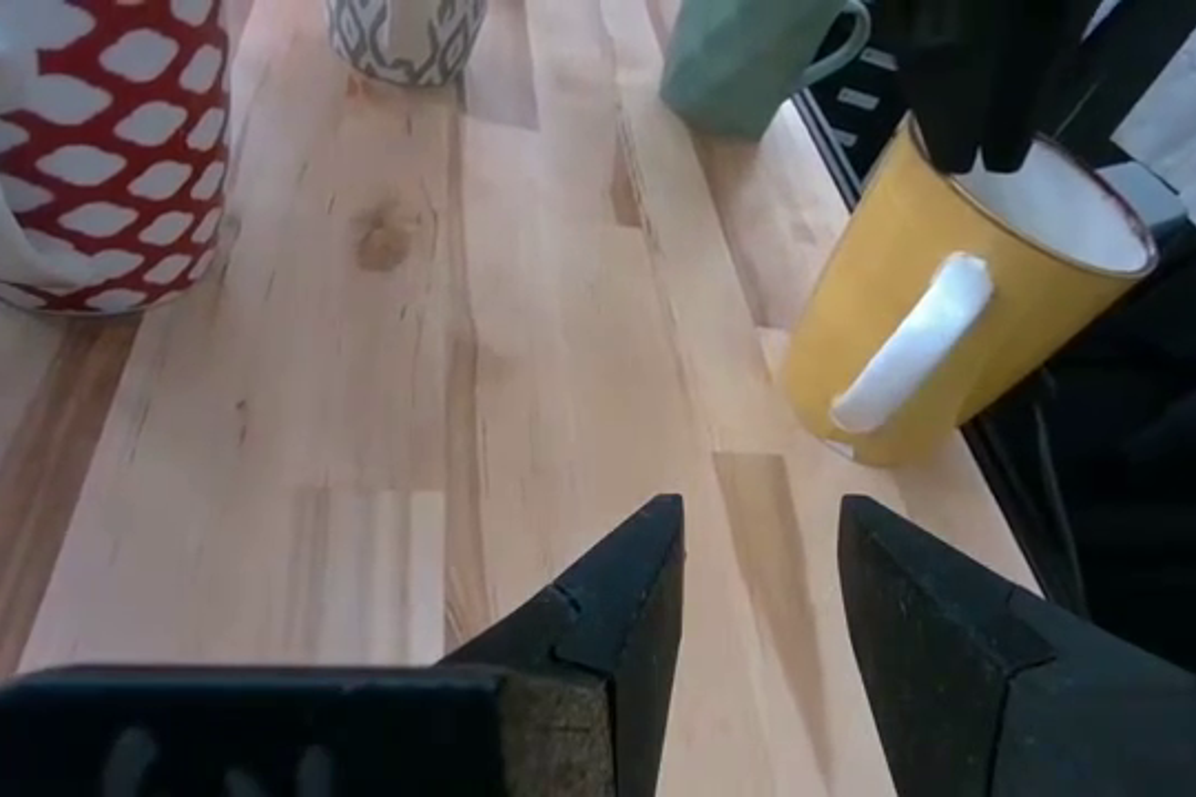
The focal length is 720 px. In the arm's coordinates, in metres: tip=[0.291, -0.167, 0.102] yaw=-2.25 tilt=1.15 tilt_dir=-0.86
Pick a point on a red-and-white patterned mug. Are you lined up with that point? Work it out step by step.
Red-and-white patterned mug: pixel (109, 65)
Spot straight below the gripper: (587, 758)
Gap right in the image: about -0.143 m
Gap up in the image: about 0.099 m
Image right, in the arm's axes = (cos(yaw), sin(yaw)) = (cos(-2.25), sin(-2.25)) = (-0.628, -0.778)
Image up, in the arm's axes = (-sin(yaw), cos(yaw)) = (0.778, -0.628)
Move = gap right * image right + gap up * image up = -0.143 * (-0.628, -0.778) + 0.099 * (0.778, -0.628) = (0.167, 0.049) m
Goal = tip + move = (0.291, -0.167) + (0.167, 0.049) = (0.458, -0.118) m
Length of the move = sqrt(0.167^2 + 0.049^2) = 0.174 m
Lined up (within 0.02 m)? 0.174 >= 0.02, so no
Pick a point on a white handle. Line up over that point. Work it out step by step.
White handle: pixel (935, 324)
Spot straight below the gripper: (587, 758)
Gap right in the image: about 0.069 m
Gap up in the image: about 0.104 m
Image right, in the arm's axes = (cos(yaw), sin(yaw)) = (cos(-2.25), sin(-2.25)) = (-0.628, -0.778)
Image up, in the arm's axes = (-sin(yaw), cos(yaw)) = (0.778, -0.628)
Move = gap right * image right + gap up * image up = 0.069 * (-0.628, -0.778) + 0.104 * (0.778, -0.628) = (0.038, -0.119) m
Goal = tip + move = (0.291, -0.167) + (0.038, -0.119) = (0.329, -0.286) m
Length of the move = sqrt(0.038^2 + (-0.119)^2) = 0.125 m
Already lined up (within 0.02 m)? 0.125 >= 0.02, so no
